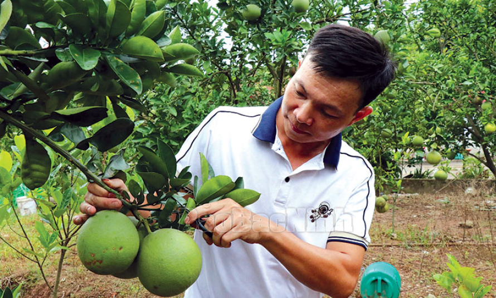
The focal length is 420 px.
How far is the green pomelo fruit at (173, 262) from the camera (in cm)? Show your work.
Edges: (169, 228), (169, 297)
Actual size ≈ 13.3 cm
Size in pixels = 297 - 228 = 69 px
Depth = focal length · actual size / size in pixels = 420 · 13.3 / 69 = 81.0 cm
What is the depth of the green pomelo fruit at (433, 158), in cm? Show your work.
Edges: (425, 157), (441, 157)
Actual size ≈ 14.3 cm
Size in pixels = 441 - 425 = 16 px
Depth = focal length · actual size / size in pixels = 420 · 14.3 / 16 = 375.4 cm
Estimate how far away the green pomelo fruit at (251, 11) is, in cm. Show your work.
Edges: (241, 12), (261, 12)
Actual size ≈ 10.7 cm
Size in pixels = 261 - 241 = 20 px
Depth = focal length · actual size / size in pixels = 420 · 10.7 / 20 = 224.7 cm
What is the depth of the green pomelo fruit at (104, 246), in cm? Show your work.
Edges: (108, 210), (108, 275)
Actual size ≈ 12.2 cm
Size in pixels = 275 - 210 = 65 px
Depth = focal length · actual size / size in pixels = 420 · 12.2 / 65 = 78.8 cm
